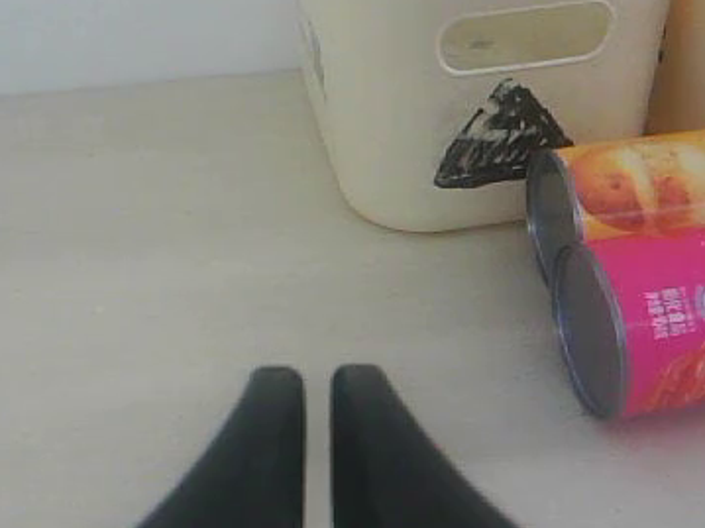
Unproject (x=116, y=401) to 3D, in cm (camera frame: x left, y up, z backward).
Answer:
(9.8, -5.7, -40.2)

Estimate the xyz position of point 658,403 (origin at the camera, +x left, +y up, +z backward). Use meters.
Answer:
(-0.110, -0.050, -0.356)

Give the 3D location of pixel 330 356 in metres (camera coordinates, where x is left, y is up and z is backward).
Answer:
(0.009, -0.040, -0.421)

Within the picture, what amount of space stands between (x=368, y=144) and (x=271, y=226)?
0.254 feet

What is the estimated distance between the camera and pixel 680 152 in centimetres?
41.9

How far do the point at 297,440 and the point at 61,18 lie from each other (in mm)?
603

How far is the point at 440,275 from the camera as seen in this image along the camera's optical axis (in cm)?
47.0

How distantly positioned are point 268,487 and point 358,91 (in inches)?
14.77

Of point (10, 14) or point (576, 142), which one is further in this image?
point (10, 14)

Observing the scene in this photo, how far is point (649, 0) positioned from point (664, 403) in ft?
0.620

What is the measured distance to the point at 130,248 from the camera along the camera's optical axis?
49.8 centimetres

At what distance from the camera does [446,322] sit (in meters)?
0.438

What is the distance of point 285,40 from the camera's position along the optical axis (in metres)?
0.673

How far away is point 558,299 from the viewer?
41.3cm

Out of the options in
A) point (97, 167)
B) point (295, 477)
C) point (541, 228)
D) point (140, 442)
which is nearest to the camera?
point (295, 477)

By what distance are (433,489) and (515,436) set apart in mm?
303

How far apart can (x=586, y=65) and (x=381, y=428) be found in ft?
1.235

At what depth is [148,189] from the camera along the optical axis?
54.7 centimetres

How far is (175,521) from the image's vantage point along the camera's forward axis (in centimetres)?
8.1

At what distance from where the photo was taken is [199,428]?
387 millimetres

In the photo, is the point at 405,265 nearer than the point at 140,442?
No

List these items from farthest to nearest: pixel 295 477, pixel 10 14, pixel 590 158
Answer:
1. pixel 10 14
2. pixel 590 158
3. pixel 295 477
